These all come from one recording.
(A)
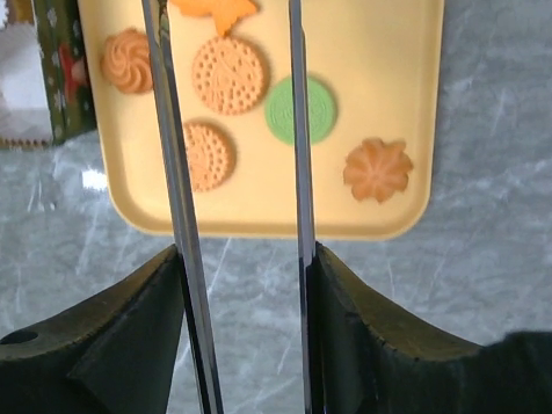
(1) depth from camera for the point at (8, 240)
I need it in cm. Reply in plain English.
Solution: The camera is 36.9 centimeters from the point at (8, 240).
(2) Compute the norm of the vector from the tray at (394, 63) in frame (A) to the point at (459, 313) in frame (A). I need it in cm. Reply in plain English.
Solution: Looks like 18.5 centimeters.
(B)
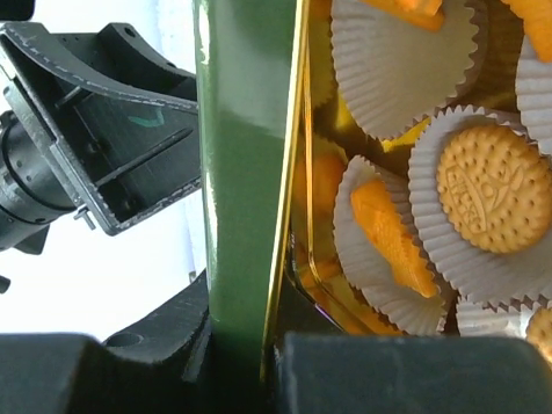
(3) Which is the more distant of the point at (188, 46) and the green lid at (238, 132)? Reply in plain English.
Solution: The point at (188, 46) lies farther out.
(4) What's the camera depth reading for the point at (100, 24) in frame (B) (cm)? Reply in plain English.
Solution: The depth is 53.4 centimeters.
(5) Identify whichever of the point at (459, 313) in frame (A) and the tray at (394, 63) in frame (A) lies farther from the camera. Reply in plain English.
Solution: I think the point at (459, 313) in frame (A).
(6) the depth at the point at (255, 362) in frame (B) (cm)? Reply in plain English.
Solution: It's roughly 8.5 centimeters from the lens.
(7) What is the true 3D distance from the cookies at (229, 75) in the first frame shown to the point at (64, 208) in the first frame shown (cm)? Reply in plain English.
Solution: Just about 17.3 centimeters.
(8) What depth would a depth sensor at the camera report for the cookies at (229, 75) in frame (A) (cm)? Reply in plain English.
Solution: I'd estimate 28.4 centimeters.
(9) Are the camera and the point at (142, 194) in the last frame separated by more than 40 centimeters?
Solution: no
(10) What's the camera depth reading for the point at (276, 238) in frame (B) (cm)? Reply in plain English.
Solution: I'd say 7.7 centimeters.
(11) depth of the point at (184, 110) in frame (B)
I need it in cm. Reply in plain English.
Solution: About 19.3 centimeters.
